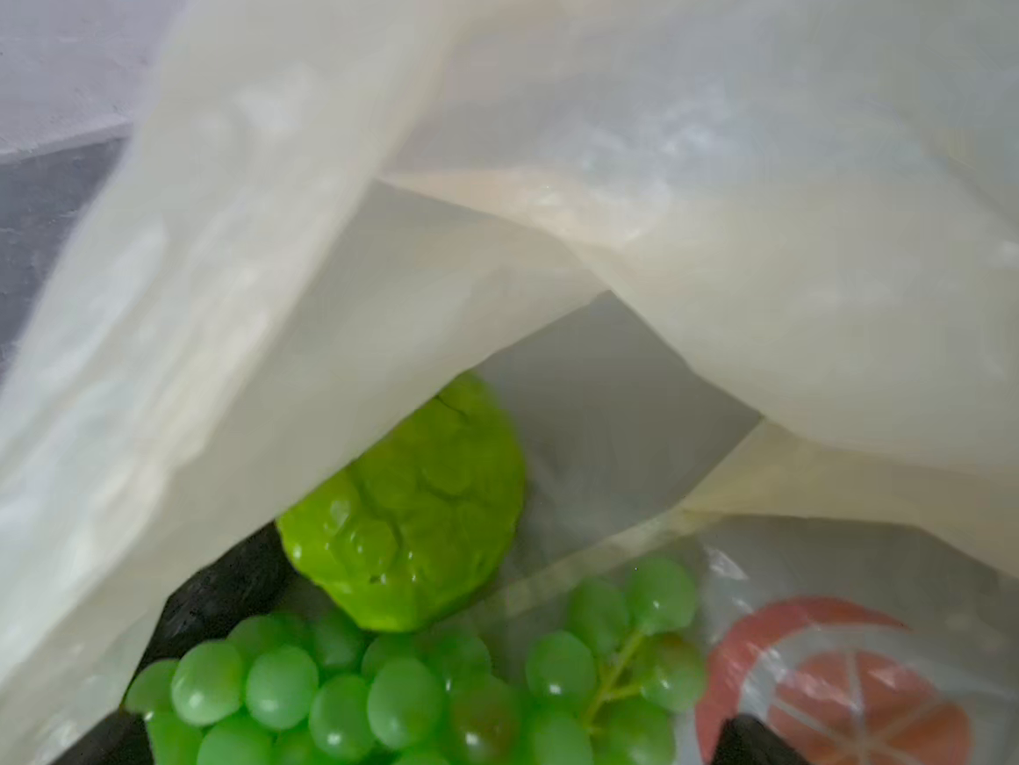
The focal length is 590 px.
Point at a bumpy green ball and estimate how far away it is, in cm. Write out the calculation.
Location: (397, 536)
Opposite edges: (329, 593), (517, 444)
Span in pixels = √((517 − 329)² + (593 − 444)²) = 240 px
Physical span ≈ 6.5 cm
Distance from the camera = focal length × physical span ÷ span in pixels = 590 × 6.5 ÷ 240 = 16.0 cm
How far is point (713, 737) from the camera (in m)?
0.163
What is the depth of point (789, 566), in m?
0.167
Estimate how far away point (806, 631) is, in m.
0.161
